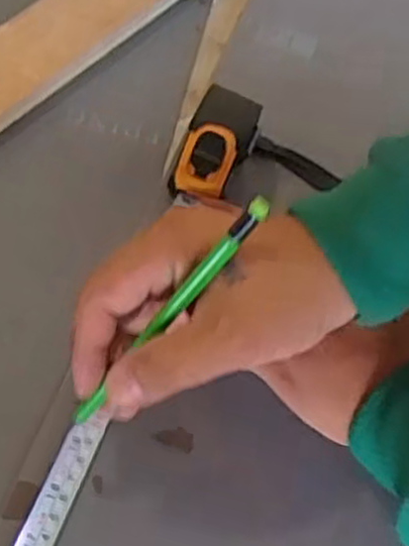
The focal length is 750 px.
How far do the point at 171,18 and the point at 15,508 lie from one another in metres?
0.320

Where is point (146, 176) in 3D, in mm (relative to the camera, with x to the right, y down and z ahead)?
(-37, -60, 459)

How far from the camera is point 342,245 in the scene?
0.321m

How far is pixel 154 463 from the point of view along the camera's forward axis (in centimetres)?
40.0

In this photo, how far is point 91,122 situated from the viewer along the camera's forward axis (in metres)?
0.461

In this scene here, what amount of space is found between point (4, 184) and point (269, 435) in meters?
0.210

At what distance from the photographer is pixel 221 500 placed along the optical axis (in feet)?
1.317

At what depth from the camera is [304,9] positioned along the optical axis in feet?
1.719

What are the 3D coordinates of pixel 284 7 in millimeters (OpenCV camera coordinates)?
(56, -187, 521)

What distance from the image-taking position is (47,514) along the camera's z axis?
0.380 metres

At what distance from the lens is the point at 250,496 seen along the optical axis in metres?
0.403

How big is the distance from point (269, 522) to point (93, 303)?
0.543ft

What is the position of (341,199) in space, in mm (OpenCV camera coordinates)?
(59, -32, 329)

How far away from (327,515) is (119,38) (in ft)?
1.013

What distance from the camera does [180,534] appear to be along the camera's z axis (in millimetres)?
394

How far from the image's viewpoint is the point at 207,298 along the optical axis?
0.999 feet

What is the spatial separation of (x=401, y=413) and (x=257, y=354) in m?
0.097
